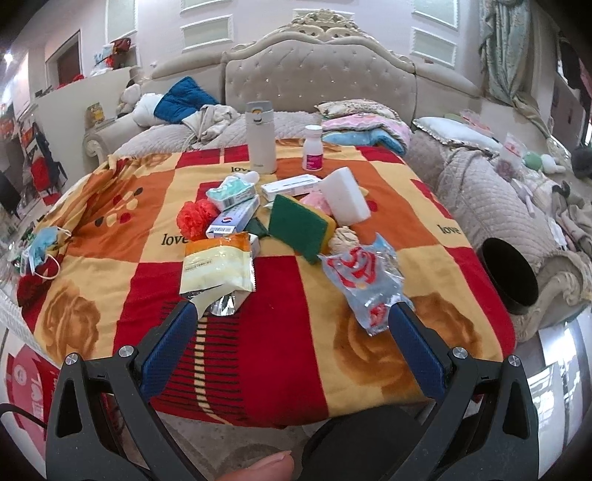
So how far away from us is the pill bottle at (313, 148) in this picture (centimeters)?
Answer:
49.4 cm
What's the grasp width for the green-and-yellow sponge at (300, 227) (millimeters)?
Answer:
70 mm
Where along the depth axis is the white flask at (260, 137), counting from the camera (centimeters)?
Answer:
45.5 cm
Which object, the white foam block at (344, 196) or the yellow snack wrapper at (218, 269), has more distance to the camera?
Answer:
The white foam block
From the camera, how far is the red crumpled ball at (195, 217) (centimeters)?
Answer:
33.4 cm
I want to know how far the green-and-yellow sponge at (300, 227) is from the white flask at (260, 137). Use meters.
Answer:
0.261 m
